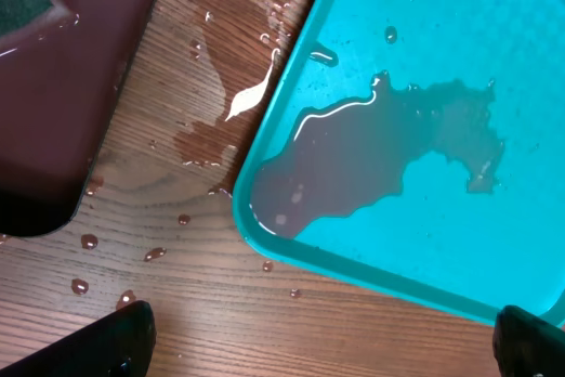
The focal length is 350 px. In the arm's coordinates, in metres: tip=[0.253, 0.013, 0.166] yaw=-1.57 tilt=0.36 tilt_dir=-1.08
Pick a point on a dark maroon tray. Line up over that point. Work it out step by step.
Dark maroon tray: at (53, 66)
Spot straight below the gripper: (247, 179)
Offset right in the image ≈ -0.105 m
Offset up in the image ≈ 0.072 m
Image right, in the arm's axes = (cos(yaw), sin(yaw)) = (cos(-1.57), sin(-1.57)) = (0.001, -1.000)
Image up, in the arm's axes = (-sin(yaw), cos(yaw)) = (1.000, 0.001)
Move = offset right · image right + offset up · image up = -0.105 · (0.001, -1.000) + 0.072 · (1.000, 0.001) = (0.072, 0.105) m
Target = tip + move = (0.253, 0.013) + (0.072, 0.105) = (0.325, 0.118) m
Distance to move = √(0.072² + 0.105²) = 0.127 m
Lined up before the move (within 0.02 m)? 0.127 ≥ 0.02, so no
